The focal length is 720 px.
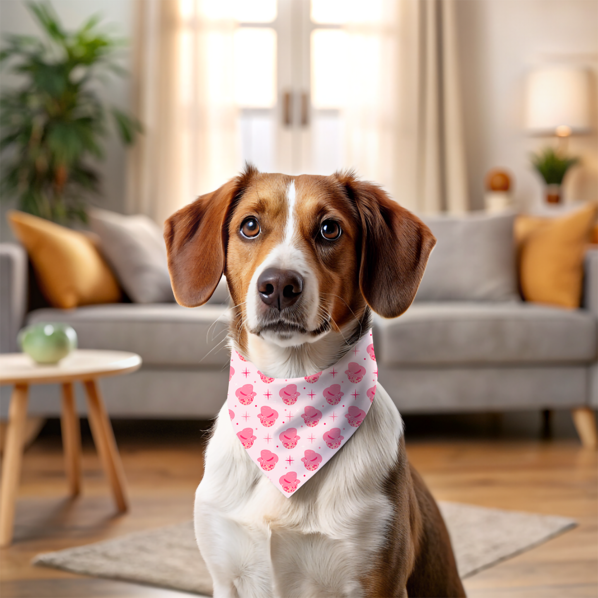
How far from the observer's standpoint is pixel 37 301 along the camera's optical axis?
3135mm

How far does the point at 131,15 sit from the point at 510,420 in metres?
3.50

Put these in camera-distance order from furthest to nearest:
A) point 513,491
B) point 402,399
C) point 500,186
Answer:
point 500,186
point 402,399
point 513,491

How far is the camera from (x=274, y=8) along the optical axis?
4895mm

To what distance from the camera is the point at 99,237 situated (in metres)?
3.36

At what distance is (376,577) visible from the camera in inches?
38.4

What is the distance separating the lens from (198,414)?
2.92 m

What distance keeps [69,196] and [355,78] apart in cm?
206

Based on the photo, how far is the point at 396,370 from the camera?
9.68 feet

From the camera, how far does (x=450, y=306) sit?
126 inches

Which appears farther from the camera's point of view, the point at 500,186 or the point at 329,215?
the point at 500,186

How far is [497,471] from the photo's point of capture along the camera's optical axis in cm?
271

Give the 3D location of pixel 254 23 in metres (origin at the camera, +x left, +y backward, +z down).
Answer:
(0.30, -4.88, -1.87)

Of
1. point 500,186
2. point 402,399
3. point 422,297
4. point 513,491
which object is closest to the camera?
point 513,491

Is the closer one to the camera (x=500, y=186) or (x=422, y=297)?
(x=422, y=297)

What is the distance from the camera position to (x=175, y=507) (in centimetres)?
232

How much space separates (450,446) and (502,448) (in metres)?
0.22

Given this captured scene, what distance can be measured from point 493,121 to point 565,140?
52 centimetres

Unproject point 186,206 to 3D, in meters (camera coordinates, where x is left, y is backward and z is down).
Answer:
(0.18, -1.14, -0.15)

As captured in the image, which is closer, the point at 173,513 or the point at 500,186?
the point at 173,513

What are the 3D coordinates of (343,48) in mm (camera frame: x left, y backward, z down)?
(-305, -4945, -1725)

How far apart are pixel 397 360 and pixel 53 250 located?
150 cm

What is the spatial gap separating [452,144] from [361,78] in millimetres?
767
